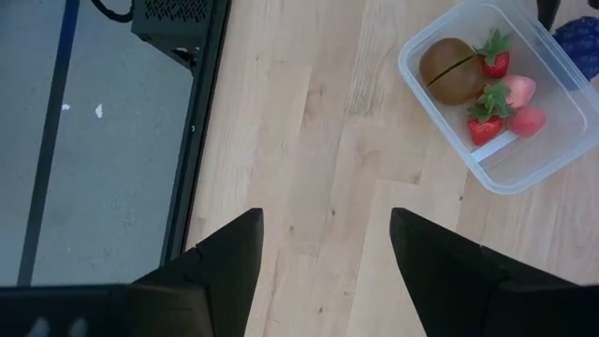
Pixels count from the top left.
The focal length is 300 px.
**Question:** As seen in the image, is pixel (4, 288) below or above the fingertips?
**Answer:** Below

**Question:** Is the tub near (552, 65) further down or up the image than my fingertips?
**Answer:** Up

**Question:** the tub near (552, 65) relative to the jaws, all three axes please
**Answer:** Right by 8.5 inches, then up by 2.1 inches, then forward by 7.5 inches

